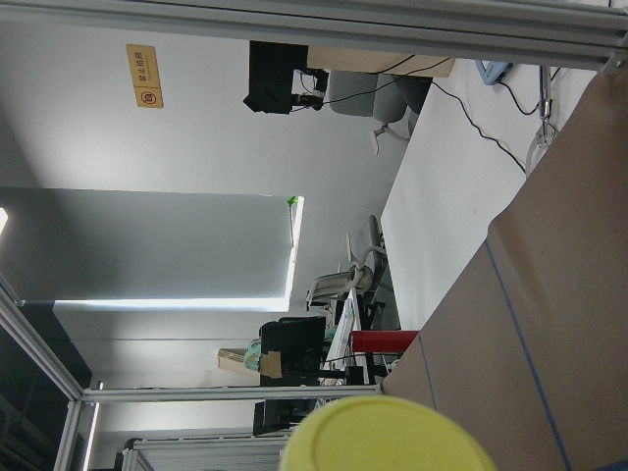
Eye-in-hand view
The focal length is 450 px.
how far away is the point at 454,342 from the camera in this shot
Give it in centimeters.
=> Roughly 95.0 cm from the viewpoint.
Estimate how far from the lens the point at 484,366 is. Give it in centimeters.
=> Maybe 83.1 cm.
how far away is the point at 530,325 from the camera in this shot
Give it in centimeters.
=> The point at 530,325 sits about 69.7 cm away.
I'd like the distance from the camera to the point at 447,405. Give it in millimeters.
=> It's about 975 mm away.
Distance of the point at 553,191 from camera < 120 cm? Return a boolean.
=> True
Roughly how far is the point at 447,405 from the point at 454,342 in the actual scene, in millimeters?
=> About 143 mm, straight-line.
